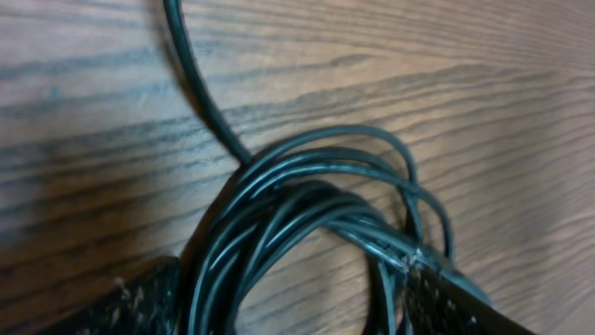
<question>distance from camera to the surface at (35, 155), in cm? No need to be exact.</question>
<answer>The camera is 8 centimeters from the surface at (35, 155).</answer>
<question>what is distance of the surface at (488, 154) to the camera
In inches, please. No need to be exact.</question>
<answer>It's 8 inches away.</answer>
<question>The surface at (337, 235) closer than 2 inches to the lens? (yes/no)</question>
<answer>no</answer>
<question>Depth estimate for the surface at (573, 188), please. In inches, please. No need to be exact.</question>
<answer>It's about 10 inches away.</answer>
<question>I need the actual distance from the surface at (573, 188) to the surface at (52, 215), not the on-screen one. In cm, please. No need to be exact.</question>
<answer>About 35 centimeters apart.</answer>
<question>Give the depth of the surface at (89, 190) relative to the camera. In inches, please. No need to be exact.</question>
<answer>Depth: 4 inches.</answer>
